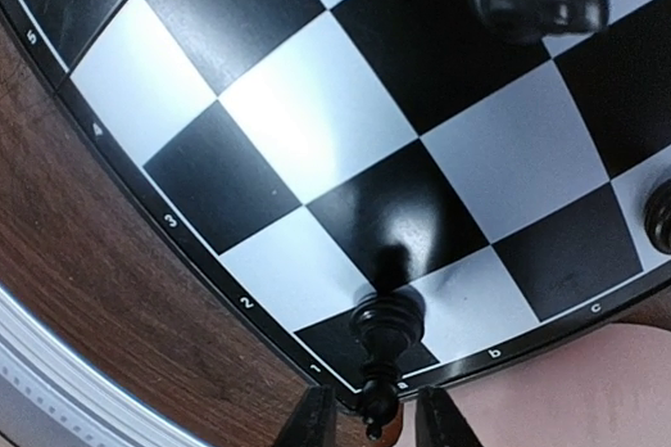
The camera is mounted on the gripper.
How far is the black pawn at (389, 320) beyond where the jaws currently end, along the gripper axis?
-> 1.8 cm.
